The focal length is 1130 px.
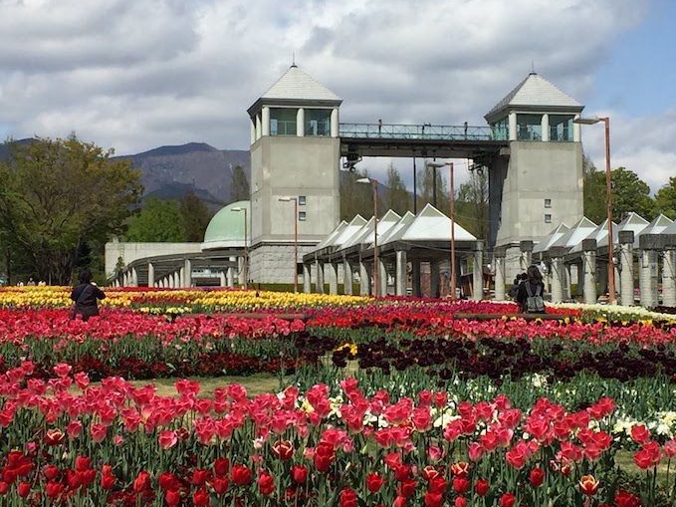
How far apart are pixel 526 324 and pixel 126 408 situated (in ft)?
42.3

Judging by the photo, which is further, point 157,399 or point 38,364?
point 38,364

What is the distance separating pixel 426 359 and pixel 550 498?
20.6 feet

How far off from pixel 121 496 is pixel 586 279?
138ft

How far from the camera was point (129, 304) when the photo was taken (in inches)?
1466

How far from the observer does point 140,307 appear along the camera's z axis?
116 feet

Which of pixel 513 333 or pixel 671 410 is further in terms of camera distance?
pixel 513 333

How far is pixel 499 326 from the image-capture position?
19.0 metres

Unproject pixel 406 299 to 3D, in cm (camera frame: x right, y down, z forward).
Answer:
(258, 172, 4232)

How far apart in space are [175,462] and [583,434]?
2.51m

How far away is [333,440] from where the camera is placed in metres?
6.18

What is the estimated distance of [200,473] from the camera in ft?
18.5

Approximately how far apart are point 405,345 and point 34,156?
6772cm

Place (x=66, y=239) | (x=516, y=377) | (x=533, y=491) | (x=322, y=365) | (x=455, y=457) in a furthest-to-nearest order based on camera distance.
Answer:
1. (x=66, y=239)
2. (x=322, y=365)
3. (x=516, y=377)
4. (x=455, y=457)
5. (x=533, y=491)

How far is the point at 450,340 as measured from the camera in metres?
15.4

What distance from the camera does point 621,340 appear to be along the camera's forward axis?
16.2m

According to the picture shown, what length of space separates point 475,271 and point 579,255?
20.1 ft

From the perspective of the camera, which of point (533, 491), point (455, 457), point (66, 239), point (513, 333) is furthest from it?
point (66, 239)

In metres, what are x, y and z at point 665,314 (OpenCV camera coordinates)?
(8.11, 1.51, 27.74)

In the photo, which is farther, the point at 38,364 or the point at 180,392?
the point at 38,364

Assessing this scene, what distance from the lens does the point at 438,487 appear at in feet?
18.2

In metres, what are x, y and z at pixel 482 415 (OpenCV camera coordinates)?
(0.93, 1.04, 7.24)

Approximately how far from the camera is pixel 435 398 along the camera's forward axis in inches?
357
